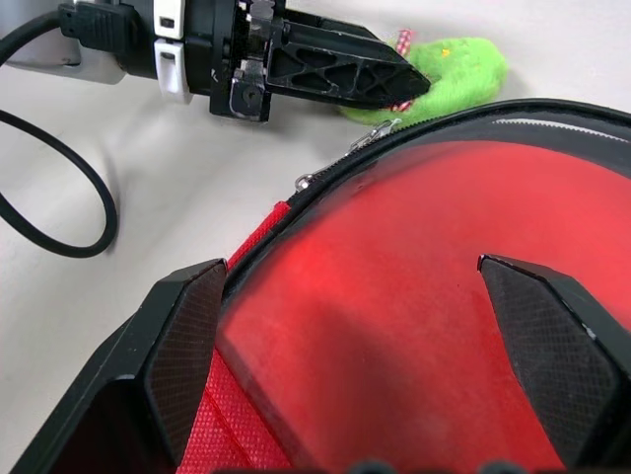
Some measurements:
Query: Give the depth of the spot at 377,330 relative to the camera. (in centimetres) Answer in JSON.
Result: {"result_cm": 12.3}
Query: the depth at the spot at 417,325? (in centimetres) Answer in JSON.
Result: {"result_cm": 12.3}
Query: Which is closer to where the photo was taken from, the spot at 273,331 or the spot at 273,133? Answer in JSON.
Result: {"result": "spot at 273,331"}
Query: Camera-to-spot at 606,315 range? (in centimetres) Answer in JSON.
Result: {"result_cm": 6.8}
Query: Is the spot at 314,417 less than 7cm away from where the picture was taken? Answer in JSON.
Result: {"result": false}
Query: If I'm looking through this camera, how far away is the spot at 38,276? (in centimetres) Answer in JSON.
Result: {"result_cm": 18.8}
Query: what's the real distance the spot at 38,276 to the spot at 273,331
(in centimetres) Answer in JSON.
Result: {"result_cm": 13.9}
